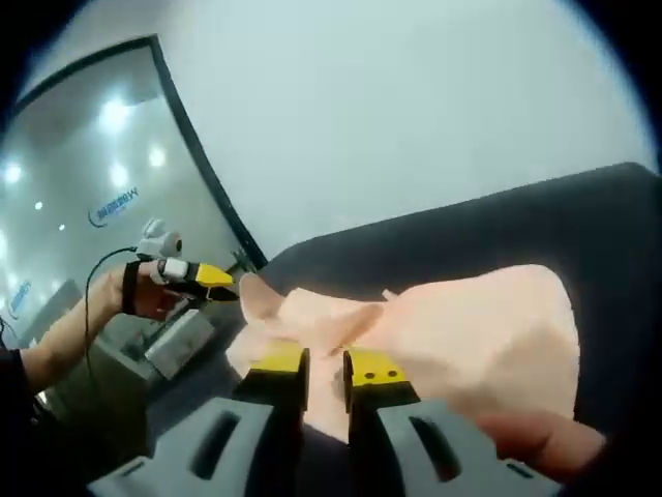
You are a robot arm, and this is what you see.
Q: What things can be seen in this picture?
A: There is a peach cloth on a dark surface, a gripper with yellow tips in front, another yellow-tipped gripper on a person's hand, a pale wall, and a glass panel with lights reflected in it.
Q: is pixel x=458, y=264 more distant from the lens than pixel x=187, y=106
Return JSON.
A: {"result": false}
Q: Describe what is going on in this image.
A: A person appears to be handling a soft piece of fabric with hand-held grippers, seen through a wide-angle camera mounted on one of them.
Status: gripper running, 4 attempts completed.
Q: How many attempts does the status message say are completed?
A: The status message says 4 attempts are completed.
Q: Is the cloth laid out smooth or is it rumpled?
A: Partly rumpled and bunched up
Q: Compute the norm of the vector from pixel x=311, y=417 to the rumpled peach towel near x=465, y=331. I need it in mm. Return JSON.
A: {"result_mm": 152}
Q: Depth of pixel x=254, y=266 from the viewer? I need it in mm. Return JSON.
A: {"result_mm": 930}
Q: Give me the depth of the rumpled peach towel near x=465, y=331. I need it in mm. Return JSON.
A: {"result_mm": 148}
